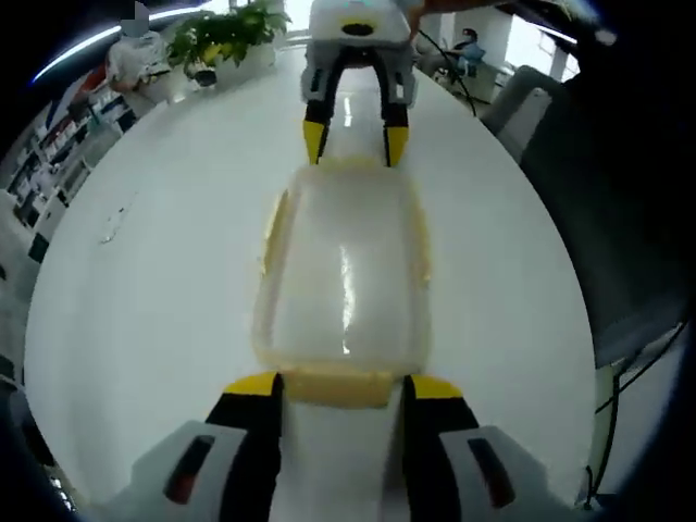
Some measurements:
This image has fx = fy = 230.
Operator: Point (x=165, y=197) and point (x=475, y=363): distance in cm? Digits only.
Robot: 35.7
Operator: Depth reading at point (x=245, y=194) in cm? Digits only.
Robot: 20.1
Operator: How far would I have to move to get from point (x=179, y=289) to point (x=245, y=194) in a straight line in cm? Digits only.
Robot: 10.9
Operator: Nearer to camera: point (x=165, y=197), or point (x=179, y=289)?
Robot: point (x=179, y=289)
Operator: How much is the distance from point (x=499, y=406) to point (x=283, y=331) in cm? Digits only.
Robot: 15.6
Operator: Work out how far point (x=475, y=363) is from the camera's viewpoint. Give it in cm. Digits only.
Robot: 12.5
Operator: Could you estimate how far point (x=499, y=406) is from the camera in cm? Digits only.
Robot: 10.8
